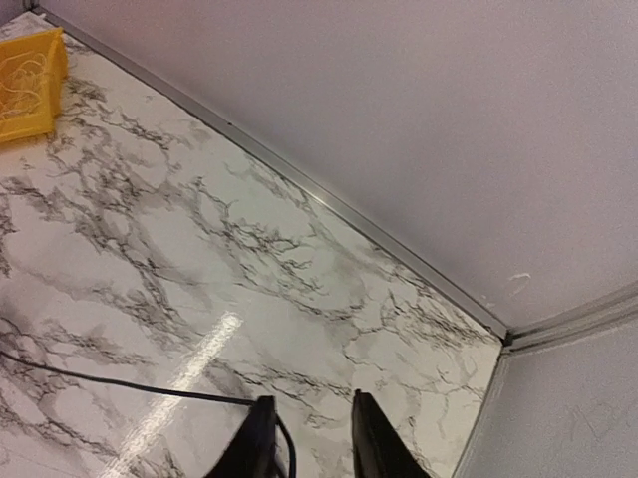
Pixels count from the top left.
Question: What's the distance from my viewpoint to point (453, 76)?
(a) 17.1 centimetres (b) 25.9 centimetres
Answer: (b)

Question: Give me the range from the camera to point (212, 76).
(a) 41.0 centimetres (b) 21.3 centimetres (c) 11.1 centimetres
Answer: (a)

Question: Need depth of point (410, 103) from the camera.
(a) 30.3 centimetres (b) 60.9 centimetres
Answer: (a)

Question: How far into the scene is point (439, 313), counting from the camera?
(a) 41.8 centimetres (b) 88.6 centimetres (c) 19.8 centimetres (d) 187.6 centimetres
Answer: (a)

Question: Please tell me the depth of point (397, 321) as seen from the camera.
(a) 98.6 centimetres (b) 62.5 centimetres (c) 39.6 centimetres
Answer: (c)

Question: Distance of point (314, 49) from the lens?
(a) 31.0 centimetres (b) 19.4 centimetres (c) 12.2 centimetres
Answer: (a)

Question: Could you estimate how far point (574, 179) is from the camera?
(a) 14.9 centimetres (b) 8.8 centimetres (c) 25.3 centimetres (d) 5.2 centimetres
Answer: (c)

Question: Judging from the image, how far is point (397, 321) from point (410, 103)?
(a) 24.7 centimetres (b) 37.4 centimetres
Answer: (a)

